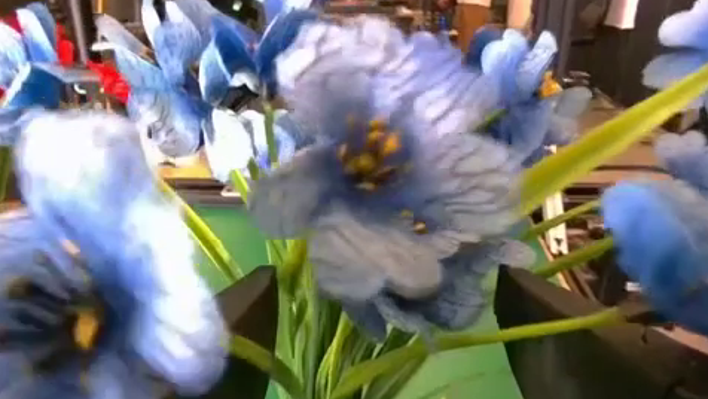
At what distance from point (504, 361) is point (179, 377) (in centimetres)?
41.1

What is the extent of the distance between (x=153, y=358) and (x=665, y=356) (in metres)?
0.067

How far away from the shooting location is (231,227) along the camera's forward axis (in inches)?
25.55

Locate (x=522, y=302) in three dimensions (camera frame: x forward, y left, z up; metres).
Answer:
(0.092, -0.032, -0.020)

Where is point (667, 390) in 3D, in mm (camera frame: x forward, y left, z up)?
(58, -38, -23)

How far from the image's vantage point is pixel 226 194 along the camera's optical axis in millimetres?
728

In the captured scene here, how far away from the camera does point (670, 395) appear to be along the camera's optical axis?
0.057 metres

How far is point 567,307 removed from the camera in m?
0.083

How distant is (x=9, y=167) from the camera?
1.042 feet

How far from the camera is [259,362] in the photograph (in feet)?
0.287

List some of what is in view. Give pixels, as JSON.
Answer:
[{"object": "green stems", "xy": [311, 375]}]

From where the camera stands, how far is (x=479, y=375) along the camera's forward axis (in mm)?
402

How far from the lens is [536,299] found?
8.7 cm
